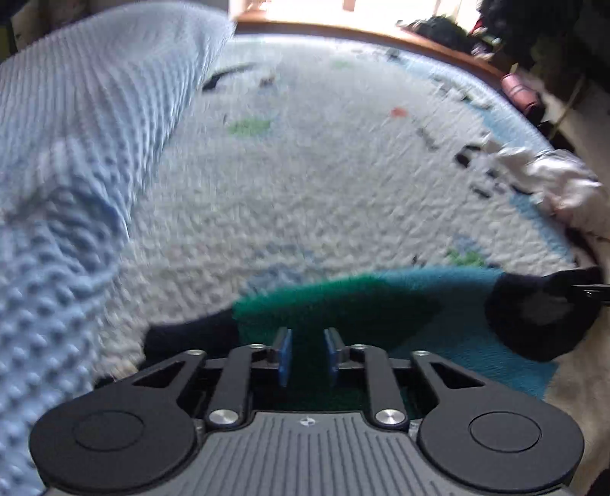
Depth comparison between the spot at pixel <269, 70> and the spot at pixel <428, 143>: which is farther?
The spot at pixel <269, 70>.
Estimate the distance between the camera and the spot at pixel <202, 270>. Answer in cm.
Around 23.4 cm.
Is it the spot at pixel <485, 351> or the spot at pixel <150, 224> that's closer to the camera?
The spot at pixel <485, 351>.
